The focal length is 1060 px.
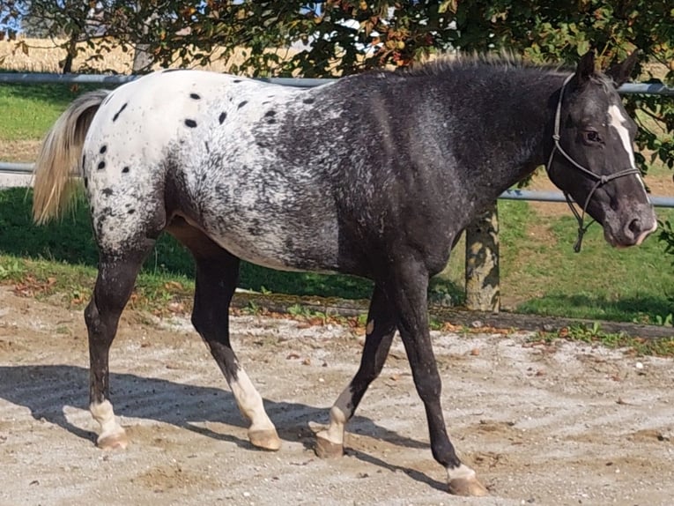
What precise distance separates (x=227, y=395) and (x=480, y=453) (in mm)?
1796

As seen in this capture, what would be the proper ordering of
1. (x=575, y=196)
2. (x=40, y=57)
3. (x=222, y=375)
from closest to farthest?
(x=575, y=196), (x=222, y=375), (x=40, y=57)

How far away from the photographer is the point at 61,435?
5.63 meters

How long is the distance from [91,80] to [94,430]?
4136 mm

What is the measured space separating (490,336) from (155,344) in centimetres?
240

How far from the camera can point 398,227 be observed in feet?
15.6

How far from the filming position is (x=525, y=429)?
5726 mm

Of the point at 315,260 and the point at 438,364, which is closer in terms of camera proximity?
the point at 315,260

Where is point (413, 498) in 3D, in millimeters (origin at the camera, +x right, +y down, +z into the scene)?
(335, 1073, 4652)

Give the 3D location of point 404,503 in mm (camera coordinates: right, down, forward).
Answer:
(292, 1081, 4586)

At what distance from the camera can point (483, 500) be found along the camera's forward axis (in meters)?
4.62

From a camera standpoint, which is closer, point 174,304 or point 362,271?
point 362,271

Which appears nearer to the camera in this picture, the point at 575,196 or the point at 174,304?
the point at 575,196

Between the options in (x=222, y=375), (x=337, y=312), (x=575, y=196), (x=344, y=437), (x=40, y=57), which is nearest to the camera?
(x=575, y=196)

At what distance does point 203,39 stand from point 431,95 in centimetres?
447

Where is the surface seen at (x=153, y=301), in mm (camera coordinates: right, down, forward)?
(-1459, 382, 8469)

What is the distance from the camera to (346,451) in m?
5.35

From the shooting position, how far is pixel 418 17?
823 centimetres

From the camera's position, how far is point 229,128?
5215 millimetres

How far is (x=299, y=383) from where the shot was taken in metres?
6.71

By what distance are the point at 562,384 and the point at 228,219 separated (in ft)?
8.63

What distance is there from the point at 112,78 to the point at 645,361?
15.9 feet

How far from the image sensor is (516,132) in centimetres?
474
